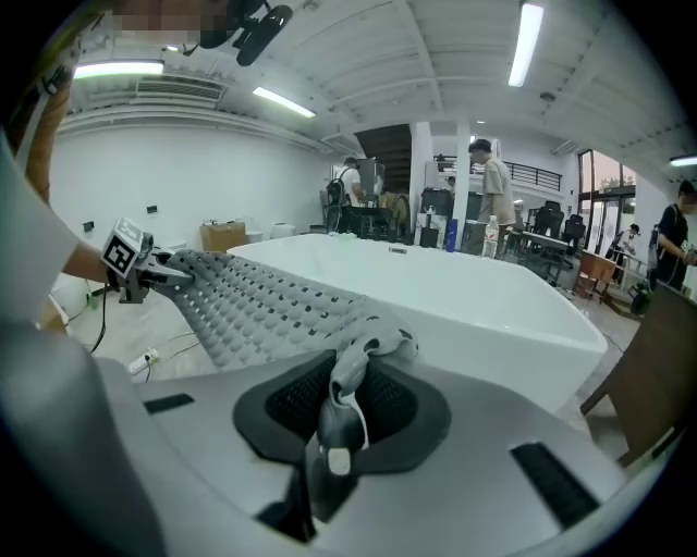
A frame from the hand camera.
Prompt: Estimate depth: pixel <308, 202>. [centimetres] Return JSON.
Response: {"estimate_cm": 409}

Prompt: At what distance from the camera does pixel <208, 206> appear, in centimetres? Return JSON.
Response: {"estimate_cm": 230}

Prompt: Pixel <274, 199> — depth, in centimetres? Return JSON.
Response: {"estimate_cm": 333}

Prompt: How far into the scene is pixel <310, 149>, counting from the camera, in centimetres? Return JSON.
Response: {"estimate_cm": 342}

Prompt: camera distance: pixel <276, 128> less than pixel <332, 138>? Return JSON.
Response: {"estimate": true}

Prompt: Give me the range from the camera to pixel <242, 200>. [centimetres] Return JSON.
Response: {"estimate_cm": 278}

Prompt: Distance between pixel <242, 200> and pixel <276, 128> please
[centimetres] Return JSON.
Response: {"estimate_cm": 164}

